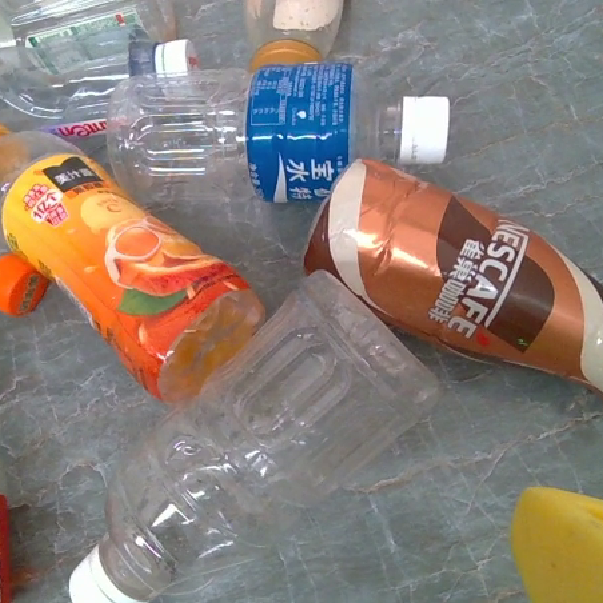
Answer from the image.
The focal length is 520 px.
Suppose the image is cut in two down the middle and only the right piece is saved. Is the brown Nescafe bottle located at (x=455, y=274) in the saved piece?
Answer: Yes.
If columns are counted from the image's left edge, is the brown Nescafe bottle located at (x=455, y=274)'s column number minus the blue-labelled bottle located at (x=275, y=132)'s negative or positive?
Answer: Positive.
Placing a thin print of this photo face down on a lightbox and looking down through the paper, which side would the orange juice bottle located at (x=174, y=310) appear on: left or right?
Answer: Right.
Would moving the gripper rightward in the image take it from the white cap located at (x=423, y=114) toward the orange juice bottle located at (x=174, y=310)?
Answer: No.
If a robot correctly reported which side of the white cap located at (x=423, y=114) the blue-labelled bottle located at (x=275, y=132) is on, what did it report, left or right?
Answer: Left.
